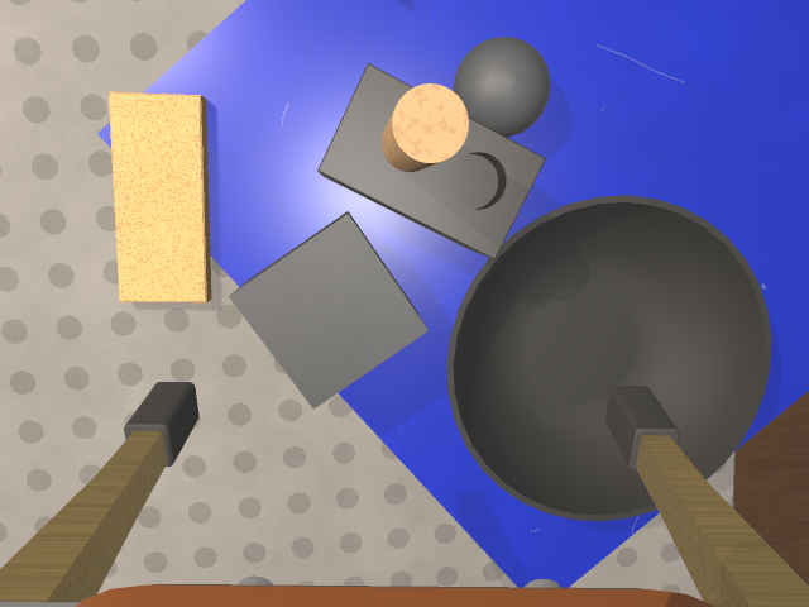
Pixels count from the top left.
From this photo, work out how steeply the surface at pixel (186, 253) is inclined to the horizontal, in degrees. 0
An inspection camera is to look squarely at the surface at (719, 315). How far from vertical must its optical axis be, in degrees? 53
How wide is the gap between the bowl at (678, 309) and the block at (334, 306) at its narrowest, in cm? 1.2
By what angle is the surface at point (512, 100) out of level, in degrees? 23
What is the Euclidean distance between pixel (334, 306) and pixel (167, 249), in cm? 9.2
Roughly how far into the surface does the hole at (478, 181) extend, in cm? 1.4
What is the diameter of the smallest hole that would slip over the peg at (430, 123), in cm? 2.2
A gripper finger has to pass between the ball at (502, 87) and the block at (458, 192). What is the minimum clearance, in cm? 0.5
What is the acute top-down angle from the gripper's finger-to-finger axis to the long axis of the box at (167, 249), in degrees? 89
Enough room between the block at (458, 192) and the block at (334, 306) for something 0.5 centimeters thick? Yes
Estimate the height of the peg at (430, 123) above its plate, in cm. 6.1
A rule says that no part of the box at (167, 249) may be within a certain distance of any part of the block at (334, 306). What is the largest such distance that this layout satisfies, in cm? 1.9
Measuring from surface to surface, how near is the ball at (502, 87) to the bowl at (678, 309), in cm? 3.9
